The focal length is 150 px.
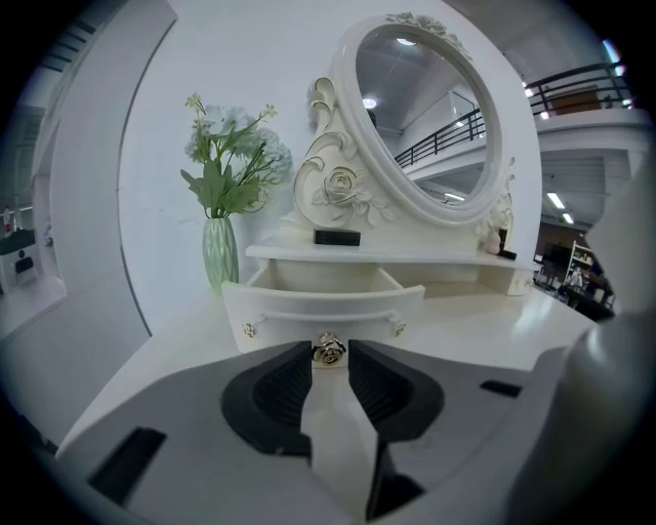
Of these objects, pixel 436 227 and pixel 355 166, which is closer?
pixel 355 166

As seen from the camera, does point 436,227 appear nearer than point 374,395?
No

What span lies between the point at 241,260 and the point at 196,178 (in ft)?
0.689

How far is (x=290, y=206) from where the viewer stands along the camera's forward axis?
299 mm

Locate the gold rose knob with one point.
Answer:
[328,349]

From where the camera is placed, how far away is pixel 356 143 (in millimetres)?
240

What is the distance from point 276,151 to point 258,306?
17.7cm

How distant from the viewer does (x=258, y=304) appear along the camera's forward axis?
107mm

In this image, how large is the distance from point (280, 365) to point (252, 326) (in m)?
0.061

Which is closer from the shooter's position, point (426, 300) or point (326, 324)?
point (326, 324)

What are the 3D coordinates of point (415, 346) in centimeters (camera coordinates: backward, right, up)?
(-15.3, 10.0, -9.6)

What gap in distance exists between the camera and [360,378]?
3.29 inches

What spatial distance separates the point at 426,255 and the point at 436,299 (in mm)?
123

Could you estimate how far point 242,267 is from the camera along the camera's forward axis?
32.8 centimetres

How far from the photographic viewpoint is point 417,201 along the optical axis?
277 mm

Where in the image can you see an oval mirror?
[425,113]

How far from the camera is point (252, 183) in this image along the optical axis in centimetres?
19.7

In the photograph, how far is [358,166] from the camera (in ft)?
0.850

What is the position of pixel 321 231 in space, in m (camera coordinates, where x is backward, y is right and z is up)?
(-0.203, -0.011, 0.043)

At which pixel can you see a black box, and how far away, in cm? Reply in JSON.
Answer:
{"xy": [335, 238], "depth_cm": 20.6}
